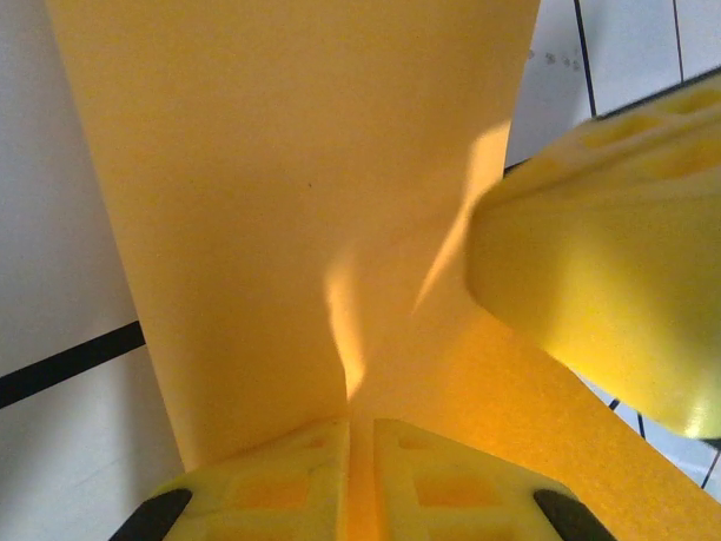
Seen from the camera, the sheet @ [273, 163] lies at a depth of 7.9 centimetres.
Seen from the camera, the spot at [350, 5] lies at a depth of 8.8 centimetres.
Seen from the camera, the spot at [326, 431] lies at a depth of 8.2 centimetres.
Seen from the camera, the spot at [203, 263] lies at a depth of 7.3 centimetres.
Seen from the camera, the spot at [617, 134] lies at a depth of 8.0 centimetres.
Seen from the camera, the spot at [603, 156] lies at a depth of 6.9 centimetres.
